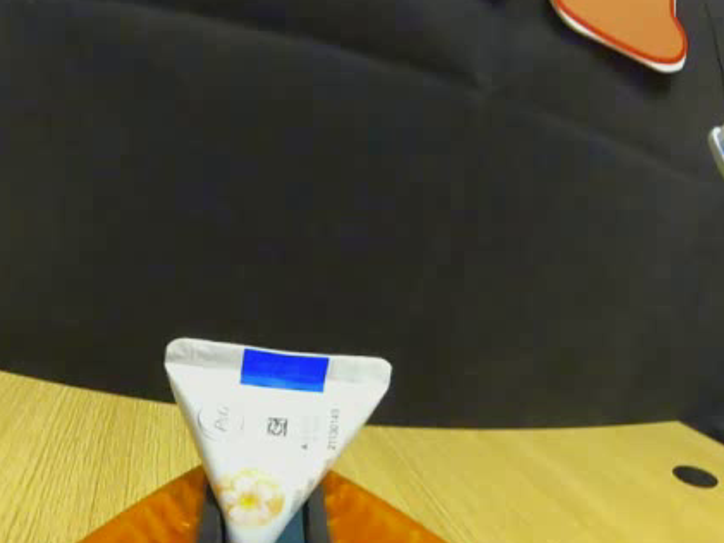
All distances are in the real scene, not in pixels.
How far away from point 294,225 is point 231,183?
57mm

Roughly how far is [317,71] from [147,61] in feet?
0.388

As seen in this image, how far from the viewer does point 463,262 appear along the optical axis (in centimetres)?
43.3

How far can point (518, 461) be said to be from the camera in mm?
471

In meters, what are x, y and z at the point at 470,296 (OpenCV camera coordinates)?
(0.090, 0.024, 0.446)

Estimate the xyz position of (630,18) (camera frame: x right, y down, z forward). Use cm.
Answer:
(24.9, -24.1, 39.7)

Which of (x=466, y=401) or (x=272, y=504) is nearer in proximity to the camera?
(x=272, y=504)

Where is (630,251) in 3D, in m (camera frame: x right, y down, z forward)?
(0.252, -0.016, 0.471)

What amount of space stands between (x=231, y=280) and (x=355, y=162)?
132 mm

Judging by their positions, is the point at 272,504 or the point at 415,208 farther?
the point at 415,208

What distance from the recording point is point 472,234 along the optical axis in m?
0.426

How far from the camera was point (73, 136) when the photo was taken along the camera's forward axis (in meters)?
0.327

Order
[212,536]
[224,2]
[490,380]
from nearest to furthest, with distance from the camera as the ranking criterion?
1. [212,536]
2. [224,2]
3. [490,380]

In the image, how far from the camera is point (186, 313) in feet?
1.278

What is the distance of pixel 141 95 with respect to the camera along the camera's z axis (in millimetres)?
331

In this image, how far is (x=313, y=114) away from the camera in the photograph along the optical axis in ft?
1.199

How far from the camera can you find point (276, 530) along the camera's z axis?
0.109 metres

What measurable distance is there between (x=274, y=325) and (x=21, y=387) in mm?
213

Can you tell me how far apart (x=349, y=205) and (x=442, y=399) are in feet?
0.725

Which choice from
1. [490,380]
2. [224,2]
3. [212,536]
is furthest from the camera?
[490,380]

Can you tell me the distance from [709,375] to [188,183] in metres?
0.636

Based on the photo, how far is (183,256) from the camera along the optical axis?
37.3 cm

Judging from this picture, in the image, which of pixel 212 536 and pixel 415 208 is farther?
pixel 415 208
